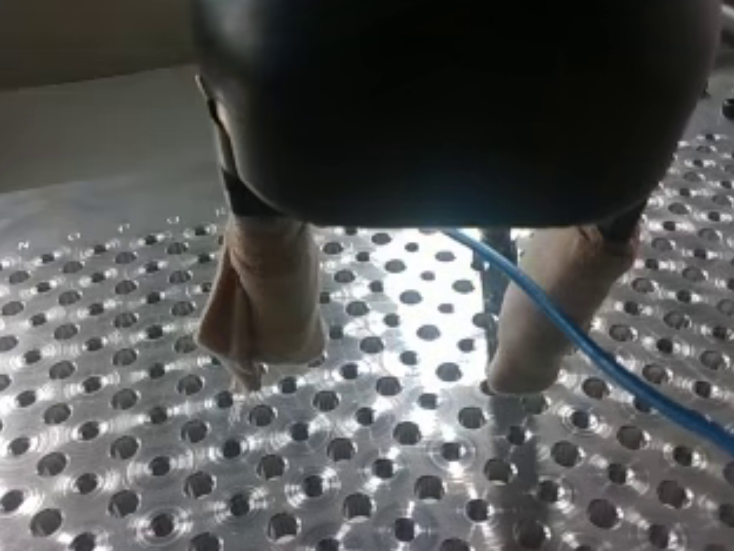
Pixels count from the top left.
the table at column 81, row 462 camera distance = 206 millimetres
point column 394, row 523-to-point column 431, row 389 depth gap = 38 millimetres
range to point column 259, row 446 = 206 millimetres
